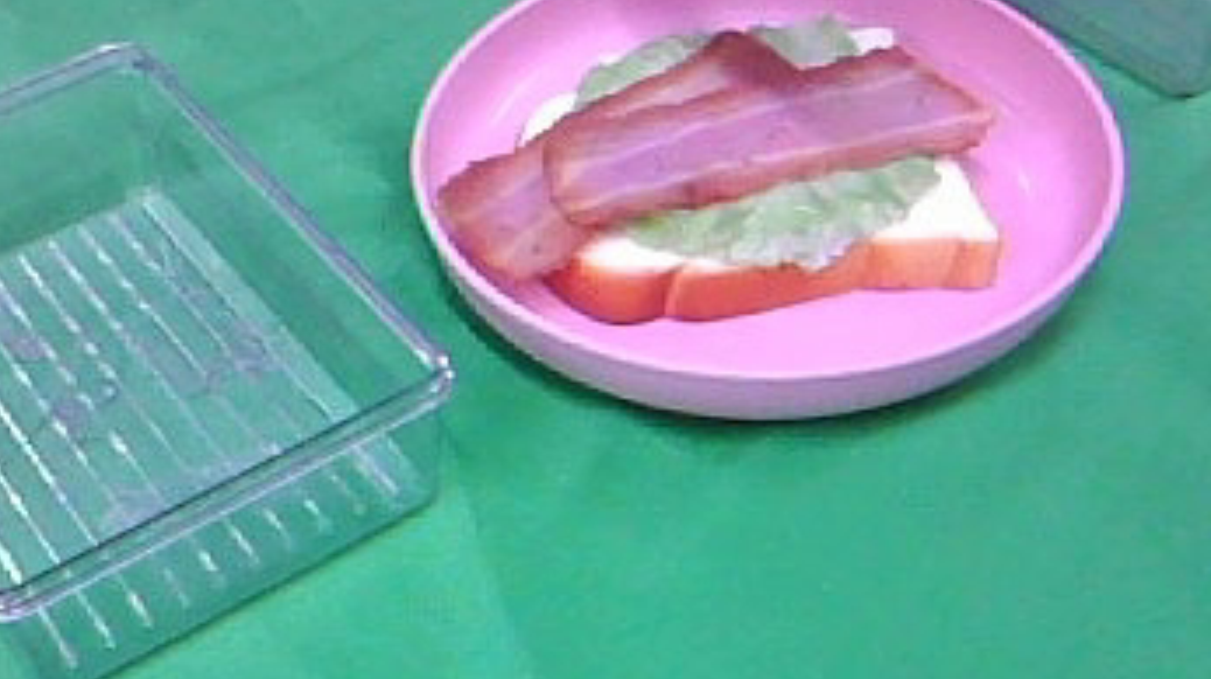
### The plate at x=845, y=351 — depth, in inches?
Approximately 19.7 in.

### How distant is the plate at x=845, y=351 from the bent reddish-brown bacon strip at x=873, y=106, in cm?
About 8.3 cm, straight-line.

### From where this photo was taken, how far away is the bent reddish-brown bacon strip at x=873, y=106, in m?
The camera is 0.527 m from the bent reddish-brown bacon strip at x=873, y=106.

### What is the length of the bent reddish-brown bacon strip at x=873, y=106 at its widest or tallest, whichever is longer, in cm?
Looks like 13.3 cm.

